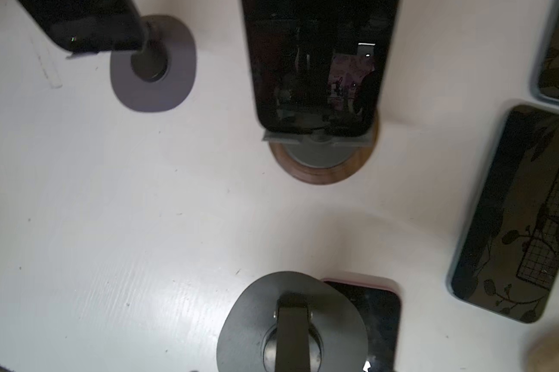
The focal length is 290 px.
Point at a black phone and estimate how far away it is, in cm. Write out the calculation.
Pixel: (318, 18)
Edge pixels: (249, 54), (387, 54)
Span in the image = 387 - 249 = 138 px
True span ≈ 6.9 cm
Distance from the camera = focal length * true span / span in the image = 290 * 6.9 / 138 = 14.5 cm
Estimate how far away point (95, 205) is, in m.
0.270
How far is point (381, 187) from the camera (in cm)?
23.9
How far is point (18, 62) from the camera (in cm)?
27.9
